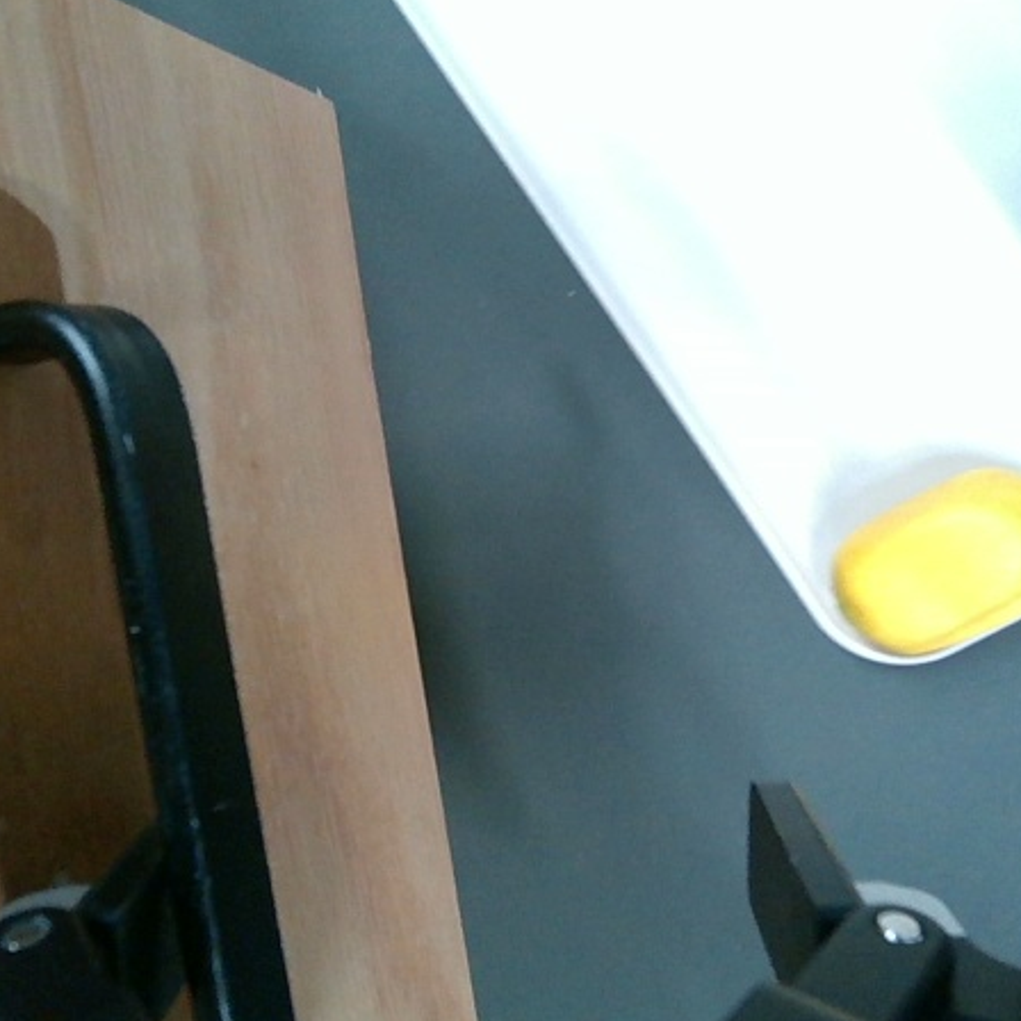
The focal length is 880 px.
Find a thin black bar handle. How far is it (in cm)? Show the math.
Pixel: (119, 365)
Edges: (42, 303), (286, 978)
Apparent span = sqrt((286 - 42)^2 + (978 - 303)^2) = 718 px
Actual span: about 9.7 cm
Distance = focal length * actual span / apparent span = 880 * 9.7 / 718 = 11.9 cm
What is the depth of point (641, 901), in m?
0.40
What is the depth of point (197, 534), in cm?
11.7
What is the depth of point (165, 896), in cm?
11.5
